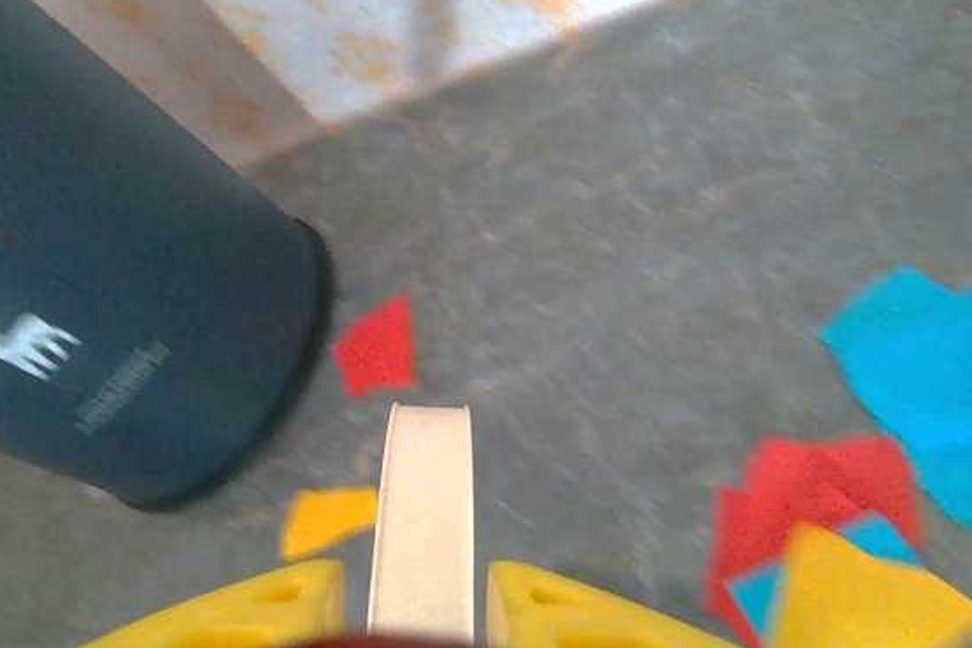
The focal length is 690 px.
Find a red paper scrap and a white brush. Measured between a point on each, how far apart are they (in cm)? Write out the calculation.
Red paper scrap: at (378, 346), depth ≈ 40.5 cm
White brush: at (427, 518), depth ≈ 14.9 cm
Offset across the image ≈ 4.1 cm
Depth offset = 40.5 - 14.9 = 25.6 cm
Distance = sqrt(offset across the image^2 + depth offset^2) = sqrt(4.1^2 + 25.6^2) = 25.9 cm
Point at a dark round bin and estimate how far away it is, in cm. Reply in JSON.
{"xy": [44, 255], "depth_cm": 30.2}
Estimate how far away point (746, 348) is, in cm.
28.3
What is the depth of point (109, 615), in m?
0.426
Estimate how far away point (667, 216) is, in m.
0.334
